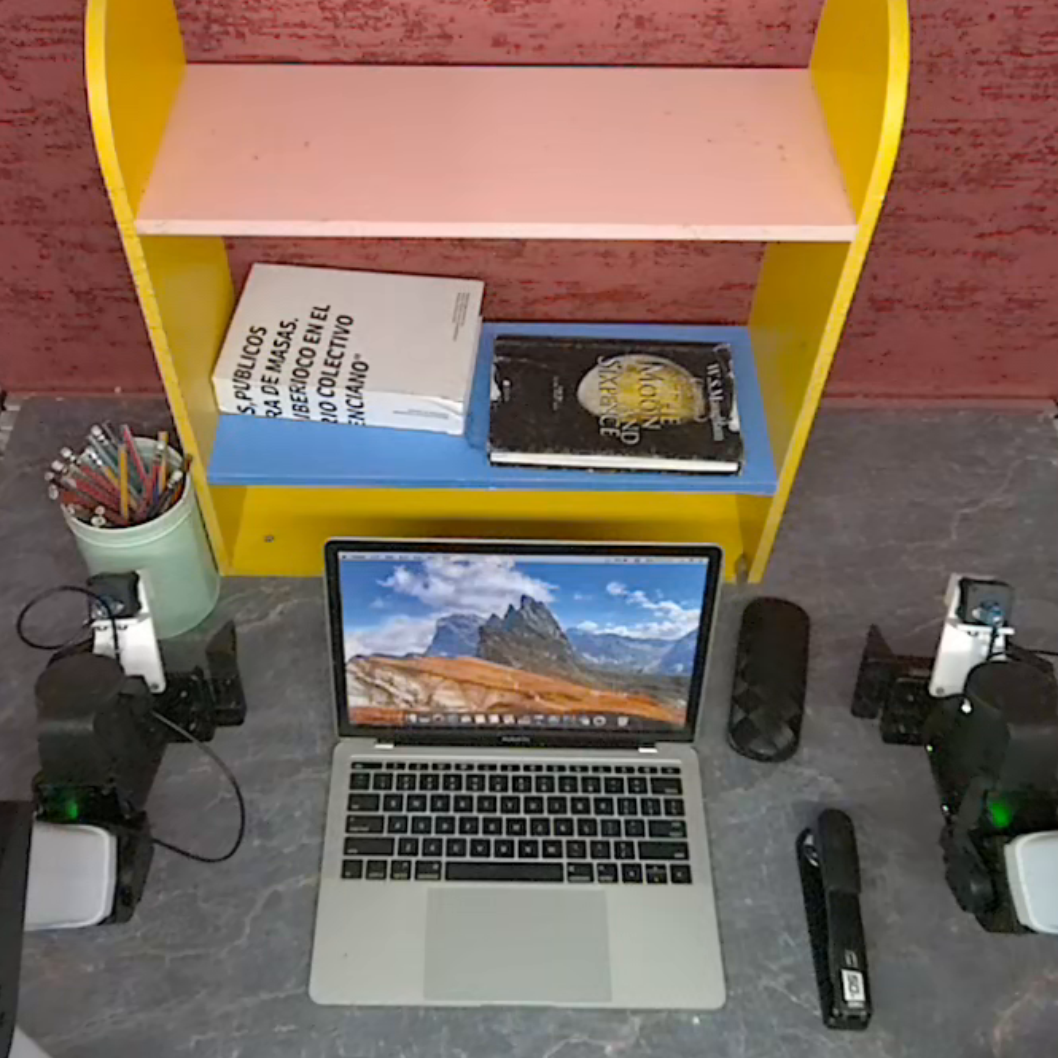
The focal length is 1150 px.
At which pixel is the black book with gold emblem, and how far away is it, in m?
(613, 406), 1.009 m
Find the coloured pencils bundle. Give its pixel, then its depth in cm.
(118, 476), 96.7 cm
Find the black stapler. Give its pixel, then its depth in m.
(845, 988), 0.821 m
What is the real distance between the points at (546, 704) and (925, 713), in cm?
29.1
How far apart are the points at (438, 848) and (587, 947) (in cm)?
13.7
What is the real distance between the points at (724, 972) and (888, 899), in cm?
15.1
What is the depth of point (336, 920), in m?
0.878
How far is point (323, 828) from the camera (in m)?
0.921
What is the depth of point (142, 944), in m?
0.873
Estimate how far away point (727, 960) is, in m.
0.865
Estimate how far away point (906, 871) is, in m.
0.919
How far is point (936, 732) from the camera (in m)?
0.831
